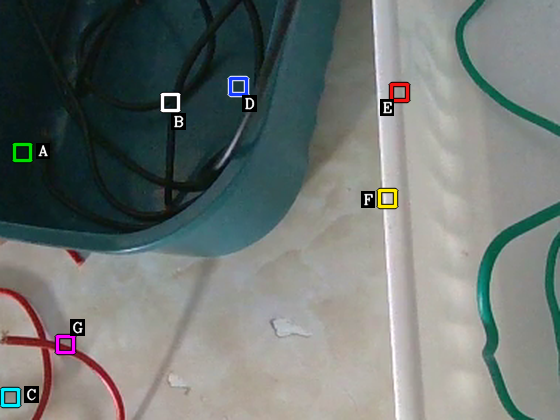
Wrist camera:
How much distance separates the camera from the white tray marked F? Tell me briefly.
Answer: That's 148 millimetres.
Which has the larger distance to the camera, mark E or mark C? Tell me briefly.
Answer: The farther one is mark C.
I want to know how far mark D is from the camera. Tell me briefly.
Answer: Approximately 255 millimetres.
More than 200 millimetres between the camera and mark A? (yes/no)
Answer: yes
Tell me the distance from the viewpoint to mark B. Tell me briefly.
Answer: Approximately 258 millimetres.
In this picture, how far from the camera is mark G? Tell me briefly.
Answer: 259 millimetres, roughly.
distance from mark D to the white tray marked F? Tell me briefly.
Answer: Straight line: 126 millimetres.
